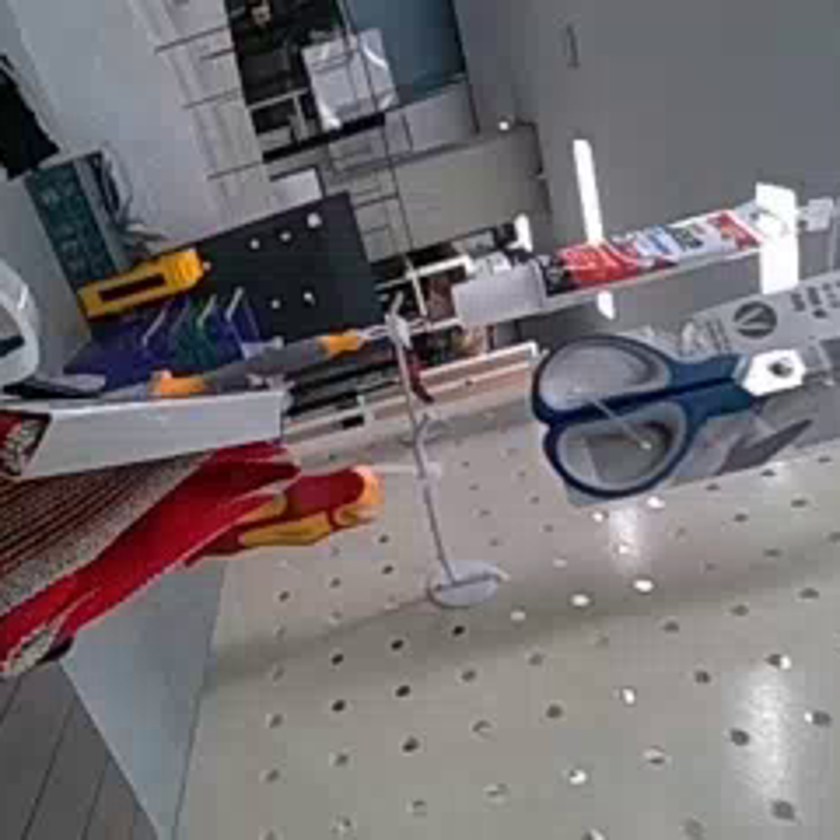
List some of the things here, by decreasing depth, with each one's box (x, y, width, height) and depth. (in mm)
- yellow plastic tool: [77, 248, 129, 70]; 2961 mm
- red white glue tube: [539, 203, 249, 95]; 464 mm

